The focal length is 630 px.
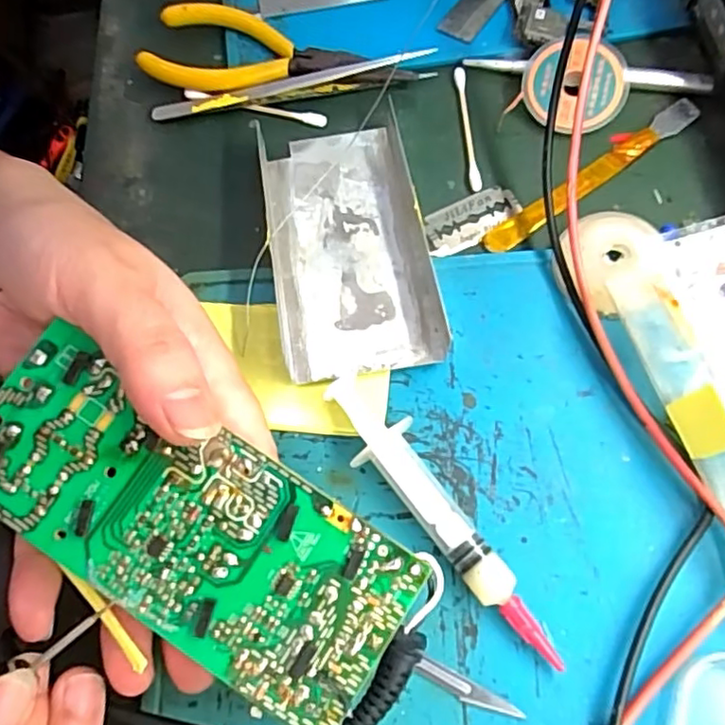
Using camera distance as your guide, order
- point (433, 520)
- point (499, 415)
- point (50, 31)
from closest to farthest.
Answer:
point (433, 520), point (499, 415), point (50, 31)

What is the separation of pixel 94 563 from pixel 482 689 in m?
0.123

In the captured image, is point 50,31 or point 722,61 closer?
point 722,61

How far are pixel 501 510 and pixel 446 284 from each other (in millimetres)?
92

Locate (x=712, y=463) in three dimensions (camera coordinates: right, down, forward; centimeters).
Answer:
(11.9, 3.4, 21.4)

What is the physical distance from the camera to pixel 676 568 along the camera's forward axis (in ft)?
0.683

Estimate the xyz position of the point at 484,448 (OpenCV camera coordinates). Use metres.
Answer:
(0.044, 0.031, 0.229)

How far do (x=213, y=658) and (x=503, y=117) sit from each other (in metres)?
0.250

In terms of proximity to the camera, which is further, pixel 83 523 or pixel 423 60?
pixel 423 60

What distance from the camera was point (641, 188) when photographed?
0.278 meters

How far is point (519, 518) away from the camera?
21.9cm

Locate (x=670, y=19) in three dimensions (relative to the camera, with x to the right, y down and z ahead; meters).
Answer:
(0.151, -0.168, 0.308)

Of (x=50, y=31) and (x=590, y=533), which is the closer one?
(x=590, y=533)

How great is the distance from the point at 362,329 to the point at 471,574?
99mm

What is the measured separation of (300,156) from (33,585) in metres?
0.203

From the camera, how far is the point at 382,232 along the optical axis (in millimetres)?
268

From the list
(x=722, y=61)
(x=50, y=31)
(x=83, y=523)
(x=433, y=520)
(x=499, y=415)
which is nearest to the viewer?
(x=83, y=523)

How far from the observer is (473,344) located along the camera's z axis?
0.808ft

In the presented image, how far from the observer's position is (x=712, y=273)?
0.687 feet

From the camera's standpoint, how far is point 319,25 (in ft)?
1.100

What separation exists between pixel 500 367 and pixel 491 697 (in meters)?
0.113

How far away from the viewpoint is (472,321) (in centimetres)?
24.9

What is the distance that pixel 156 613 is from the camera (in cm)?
17.4
